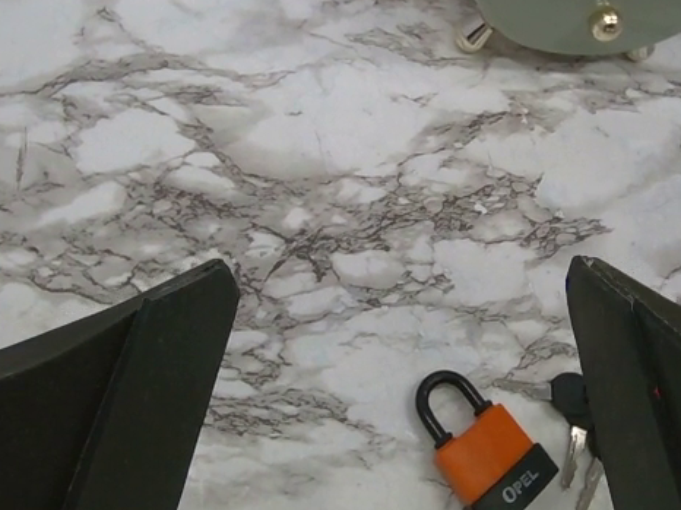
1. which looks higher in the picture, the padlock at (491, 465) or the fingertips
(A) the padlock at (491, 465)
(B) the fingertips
(B)
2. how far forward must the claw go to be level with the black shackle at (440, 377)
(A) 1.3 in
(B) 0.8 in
(A)
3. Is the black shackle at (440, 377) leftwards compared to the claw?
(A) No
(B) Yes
(A)
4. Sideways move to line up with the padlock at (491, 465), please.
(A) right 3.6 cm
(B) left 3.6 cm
(A)
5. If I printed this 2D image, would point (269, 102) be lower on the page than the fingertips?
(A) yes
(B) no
(B)
